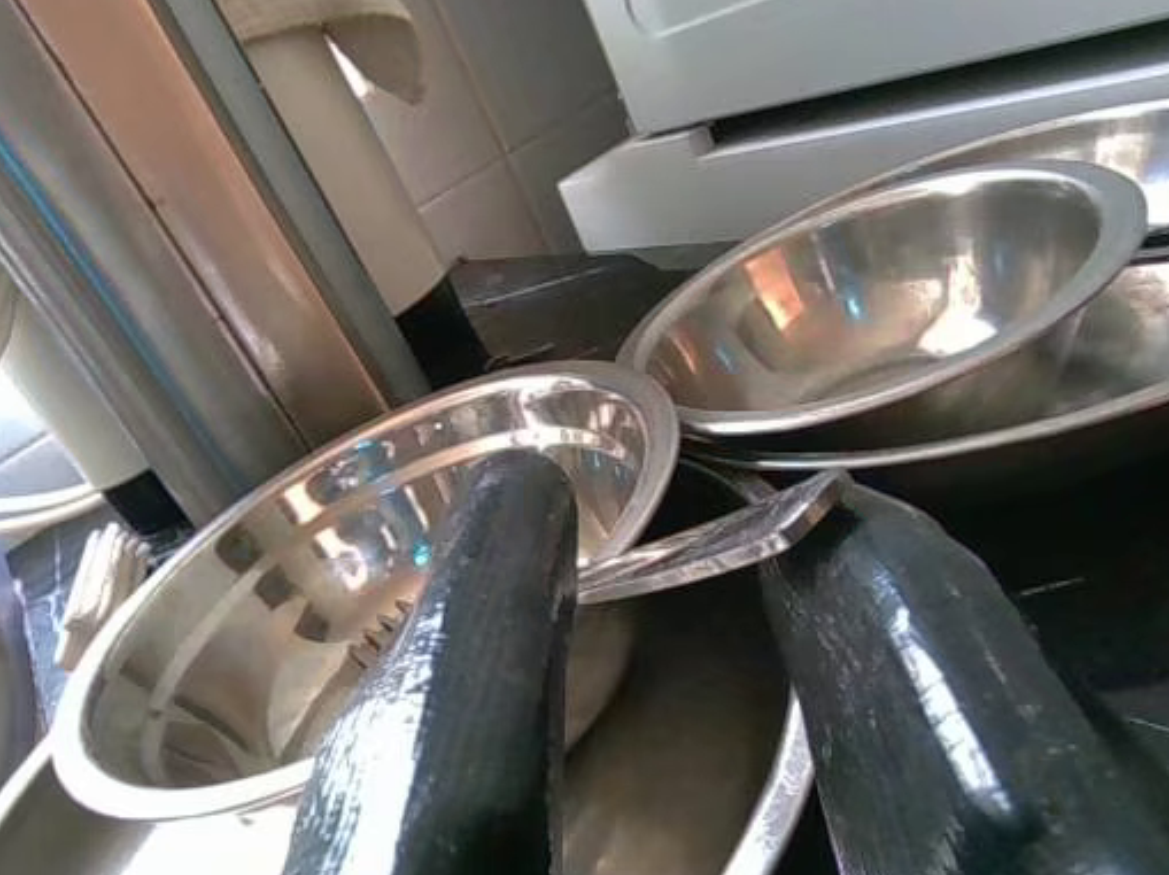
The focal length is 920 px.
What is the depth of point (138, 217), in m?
0.305
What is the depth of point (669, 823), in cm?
15.9
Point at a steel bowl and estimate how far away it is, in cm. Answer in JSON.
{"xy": [198, 708], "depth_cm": 20.8}
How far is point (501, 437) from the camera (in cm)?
23.6
